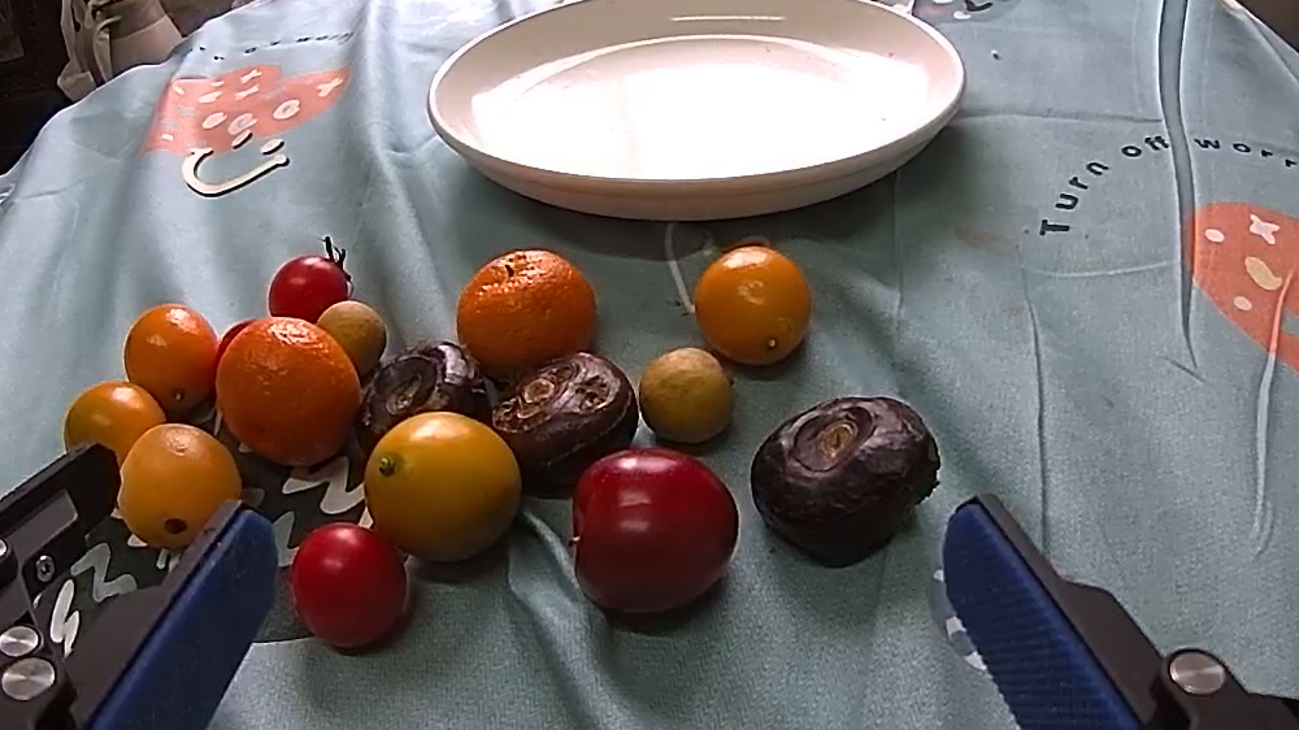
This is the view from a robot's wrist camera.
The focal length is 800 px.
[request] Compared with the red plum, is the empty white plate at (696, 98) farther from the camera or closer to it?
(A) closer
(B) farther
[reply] (B) farther
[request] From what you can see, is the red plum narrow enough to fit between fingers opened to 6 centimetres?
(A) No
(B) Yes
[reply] (B) Yes
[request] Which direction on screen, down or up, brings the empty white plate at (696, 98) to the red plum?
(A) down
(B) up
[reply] (A) down
